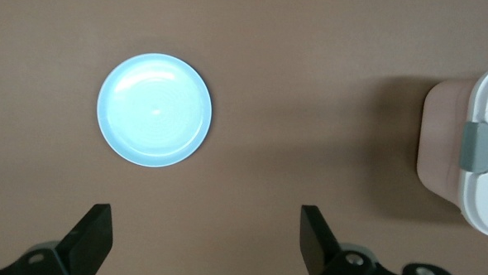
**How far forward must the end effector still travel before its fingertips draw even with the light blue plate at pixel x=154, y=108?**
0.373 meters forward.

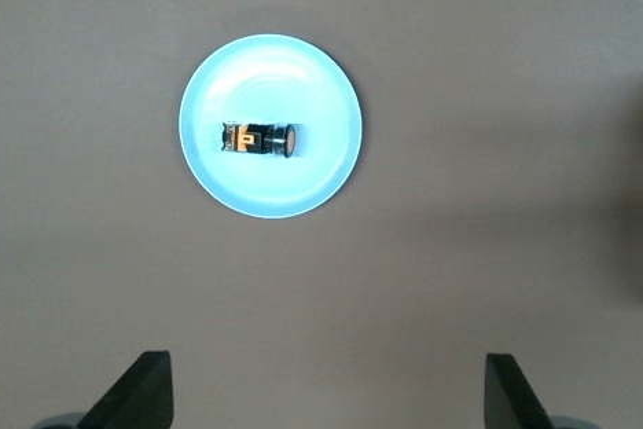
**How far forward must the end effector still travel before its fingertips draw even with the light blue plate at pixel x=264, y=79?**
0.390 meters forward.

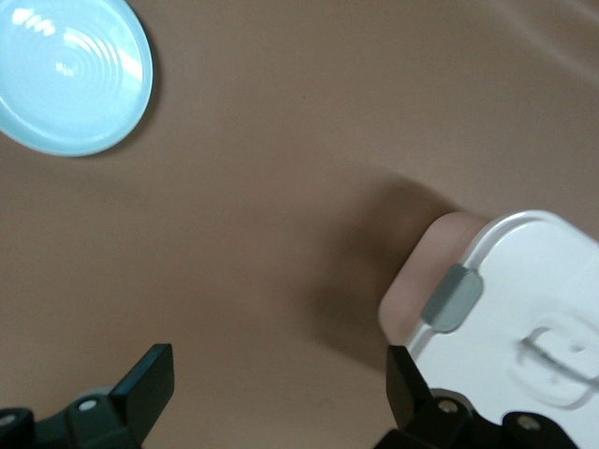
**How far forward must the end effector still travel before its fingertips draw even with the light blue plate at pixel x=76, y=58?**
0.234 meters forward.

